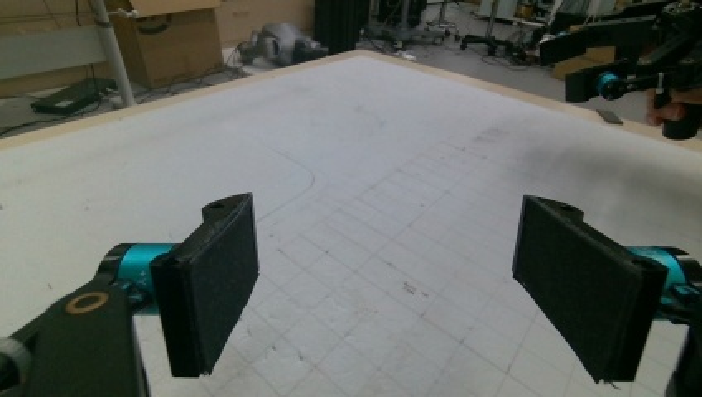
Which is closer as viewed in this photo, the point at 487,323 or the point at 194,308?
the point at 194,308

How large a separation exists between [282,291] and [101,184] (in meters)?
0.18

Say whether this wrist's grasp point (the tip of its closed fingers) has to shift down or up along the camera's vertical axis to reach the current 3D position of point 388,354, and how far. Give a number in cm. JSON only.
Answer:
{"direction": "down", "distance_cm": 7.0}

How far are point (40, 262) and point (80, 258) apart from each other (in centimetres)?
2.1

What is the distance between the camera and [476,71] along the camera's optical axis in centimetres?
285.0

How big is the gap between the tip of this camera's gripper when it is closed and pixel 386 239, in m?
0.13

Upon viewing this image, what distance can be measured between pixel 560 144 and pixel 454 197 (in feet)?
0.58

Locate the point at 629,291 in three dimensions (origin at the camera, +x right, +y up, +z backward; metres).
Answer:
(0.049, -0.017, -0.063)

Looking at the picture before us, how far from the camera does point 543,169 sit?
13.24 inches

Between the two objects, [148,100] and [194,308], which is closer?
[194,308]

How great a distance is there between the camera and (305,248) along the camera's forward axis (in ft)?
0.77

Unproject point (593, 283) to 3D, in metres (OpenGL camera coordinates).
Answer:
(0.049, -0.017, -0.072)

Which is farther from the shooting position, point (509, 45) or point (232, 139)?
point (509, 45)

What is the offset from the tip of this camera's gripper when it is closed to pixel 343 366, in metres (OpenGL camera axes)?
(-0.013, -0.073, -0.058)

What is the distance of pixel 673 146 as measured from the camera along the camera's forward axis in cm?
39.7

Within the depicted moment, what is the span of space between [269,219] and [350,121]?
181mm

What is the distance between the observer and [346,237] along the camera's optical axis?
244 millimetres

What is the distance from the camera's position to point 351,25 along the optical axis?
4.726ft

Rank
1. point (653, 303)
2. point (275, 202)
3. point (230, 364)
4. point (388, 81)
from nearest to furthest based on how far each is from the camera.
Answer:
point (653, 303) → point (230, 364) → point (275, 202) → point (388, 81)

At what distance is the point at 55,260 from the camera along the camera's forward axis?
213 mm

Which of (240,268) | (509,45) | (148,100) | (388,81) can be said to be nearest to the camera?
(240,268)

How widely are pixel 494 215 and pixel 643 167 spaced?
0.658 ft

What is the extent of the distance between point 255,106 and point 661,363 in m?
0.40

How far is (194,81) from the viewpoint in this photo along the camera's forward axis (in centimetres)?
226.3

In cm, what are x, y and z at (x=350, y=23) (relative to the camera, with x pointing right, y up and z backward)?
(-0.5, 69.9, -143.1)

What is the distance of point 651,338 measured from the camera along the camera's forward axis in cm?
19.5

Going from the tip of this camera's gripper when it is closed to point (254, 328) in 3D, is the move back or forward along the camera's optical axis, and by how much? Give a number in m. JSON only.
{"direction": "forward", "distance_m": 0.071}
